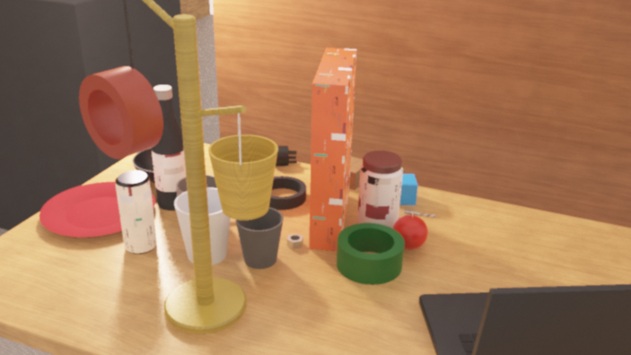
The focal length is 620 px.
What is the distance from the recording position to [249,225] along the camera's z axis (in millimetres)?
1039

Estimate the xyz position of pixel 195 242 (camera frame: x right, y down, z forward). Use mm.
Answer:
(-165, 89, 861)

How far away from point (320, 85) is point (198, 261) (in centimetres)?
31.2

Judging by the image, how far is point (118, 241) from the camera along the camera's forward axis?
3.544 feet

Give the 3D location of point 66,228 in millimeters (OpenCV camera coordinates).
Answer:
(-432, 88, 1095)

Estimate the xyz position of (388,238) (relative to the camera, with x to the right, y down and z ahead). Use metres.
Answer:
(0.121, 0.101, 1.035)

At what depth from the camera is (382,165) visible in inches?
41.33

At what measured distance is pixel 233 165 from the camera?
2.503 ft

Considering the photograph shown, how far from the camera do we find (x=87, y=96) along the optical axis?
2.737 ft

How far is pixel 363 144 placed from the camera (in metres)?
1.618

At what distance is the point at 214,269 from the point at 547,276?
0.543 m

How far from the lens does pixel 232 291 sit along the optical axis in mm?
941

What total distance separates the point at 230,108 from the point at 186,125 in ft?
0.260

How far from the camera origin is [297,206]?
1.196 m

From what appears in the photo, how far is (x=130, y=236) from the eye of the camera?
102.8 cm
